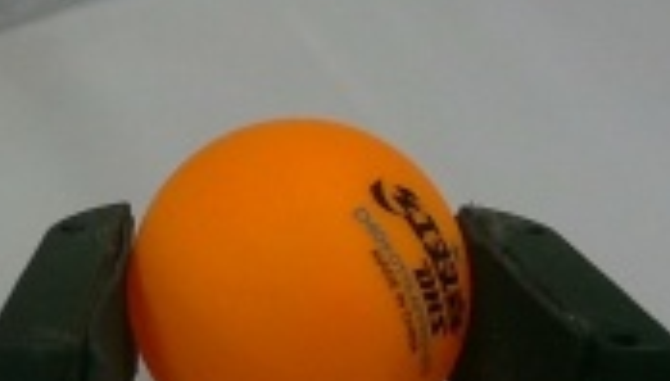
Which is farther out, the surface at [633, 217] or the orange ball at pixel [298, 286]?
The surface at [633, 217] is farther.
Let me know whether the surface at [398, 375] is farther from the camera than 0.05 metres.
yes
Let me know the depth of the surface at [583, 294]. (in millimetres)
Somewhere near 77 millimetres.
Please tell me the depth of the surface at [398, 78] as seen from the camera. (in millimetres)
Around 192 millimetres.
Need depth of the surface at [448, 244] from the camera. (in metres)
I'd say 0.08 metres.
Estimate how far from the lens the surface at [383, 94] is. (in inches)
I'd estimate 7 inches.
